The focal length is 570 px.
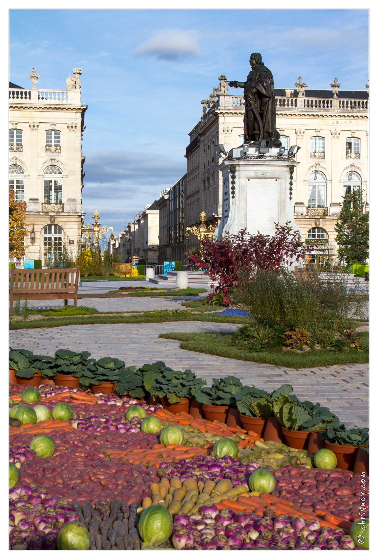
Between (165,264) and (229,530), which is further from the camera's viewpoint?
(165,264)

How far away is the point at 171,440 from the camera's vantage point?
12.4ft

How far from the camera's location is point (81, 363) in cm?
556

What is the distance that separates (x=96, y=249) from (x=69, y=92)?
20.3 metres

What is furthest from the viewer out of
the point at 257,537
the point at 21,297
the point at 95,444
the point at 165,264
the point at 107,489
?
the point at 165,264

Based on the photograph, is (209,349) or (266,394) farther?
(209,349)

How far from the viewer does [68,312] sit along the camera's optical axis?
13.4m

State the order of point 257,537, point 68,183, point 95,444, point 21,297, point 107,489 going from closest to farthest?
point 257,537 → point 107,489 → point 95,444 → point 21,297 → point 68,183

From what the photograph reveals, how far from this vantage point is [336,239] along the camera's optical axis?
48344 mm

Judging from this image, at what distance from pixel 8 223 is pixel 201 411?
2403 millimetres

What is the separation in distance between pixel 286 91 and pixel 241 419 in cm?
6340

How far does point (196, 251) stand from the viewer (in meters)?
14.3

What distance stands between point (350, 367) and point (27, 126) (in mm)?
54507

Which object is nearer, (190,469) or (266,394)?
(190,469)

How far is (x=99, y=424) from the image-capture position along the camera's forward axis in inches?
167

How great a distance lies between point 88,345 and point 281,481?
19.2 feet

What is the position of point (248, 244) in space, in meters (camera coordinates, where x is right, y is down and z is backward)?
(1.40, -0.82, -13.41)

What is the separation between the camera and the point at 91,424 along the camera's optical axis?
13.8ft

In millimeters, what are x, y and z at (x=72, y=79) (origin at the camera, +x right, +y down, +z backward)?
(-11435, -19611, -56406)

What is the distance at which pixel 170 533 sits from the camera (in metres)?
2.48

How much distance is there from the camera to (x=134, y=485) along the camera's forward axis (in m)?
3.11

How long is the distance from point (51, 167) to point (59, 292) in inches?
1788

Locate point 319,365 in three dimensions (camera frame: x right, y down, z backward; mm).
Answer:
(1625, 1068, -7160)
